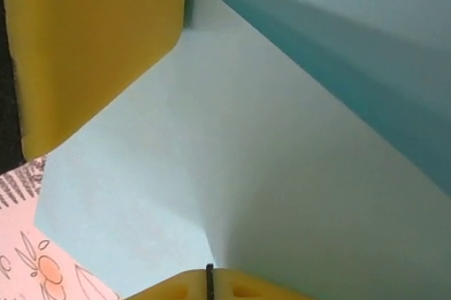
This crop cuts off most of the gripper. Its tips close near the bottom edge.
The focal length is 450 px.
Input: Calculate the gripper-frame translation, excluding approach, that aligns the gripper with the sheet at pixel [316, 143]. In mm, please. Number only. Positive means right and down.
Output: [+21, -30]
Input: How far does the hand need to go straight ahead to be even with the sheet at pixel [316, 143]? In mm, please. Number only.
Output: 8
